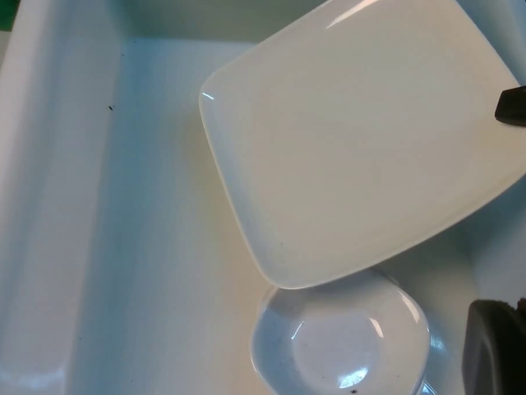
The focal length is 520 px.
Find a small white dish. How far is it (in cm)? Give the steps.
Position in the image: (341, 340)
Opposite edges: (252, 339), (429, 339)
Apparent size = 429 − 252 = 177 px
Actual size ≈ 13.9 cm
Distance = focal length × actual size ÷ apparent size = 520 × 13.9 ÷ 177 = 40.8 cm
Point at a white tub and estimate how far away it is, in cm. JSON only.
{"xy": [102, 287], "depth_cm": 42.4}
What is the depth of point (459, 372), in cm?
42.7
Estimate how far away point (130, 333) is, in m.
0.409
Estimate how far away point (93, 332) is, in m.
0.407
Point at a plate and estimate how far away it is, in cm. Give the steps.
Position in the image: (365, 149)
Opposite edges: (228, 196), (498, 56)
Apparent size = √((498 − 228)² + (196 − 56)²) = 304 px
Actual size ≈ 22.3 cm
Distance = focal length × actual size ÷ apparent size = 520 × 22.3 ÷ 304 = 38.1 cm
